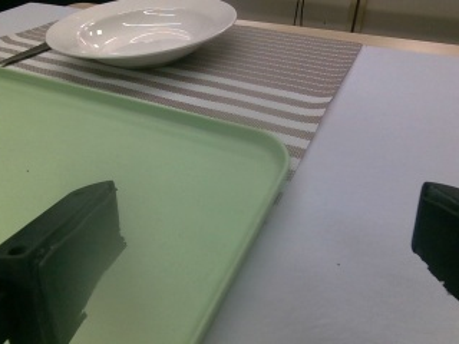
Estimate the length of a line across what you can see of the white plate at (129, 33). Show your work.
True size ≈ 18.8 cm
Edges: (46, 33), (220, 33)
Apparent size = 220 − 46 = 174 px
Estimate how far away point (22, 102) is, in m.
0.28
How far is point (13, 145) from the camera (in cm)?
23.5
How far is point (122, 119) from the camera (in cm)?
25.4
